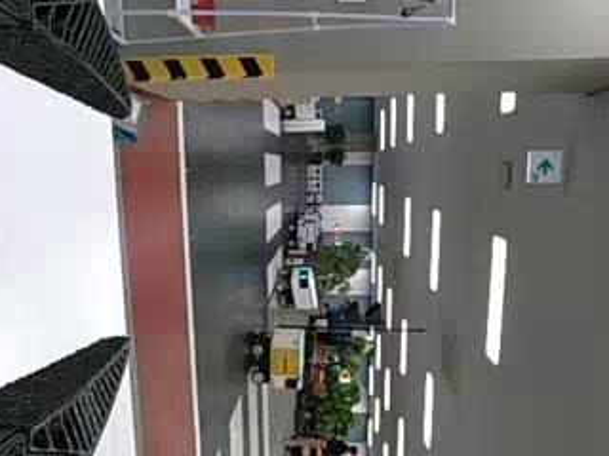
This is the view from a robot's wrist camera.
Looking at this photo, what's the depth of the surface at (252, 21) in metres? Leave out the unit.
1.89
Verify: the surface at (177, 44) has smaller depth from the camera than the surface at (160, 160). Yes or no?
yes
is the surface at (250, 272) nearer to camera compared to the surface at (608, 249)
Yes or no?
no
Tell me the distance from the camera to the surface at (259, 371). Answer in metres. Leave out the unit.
5.50
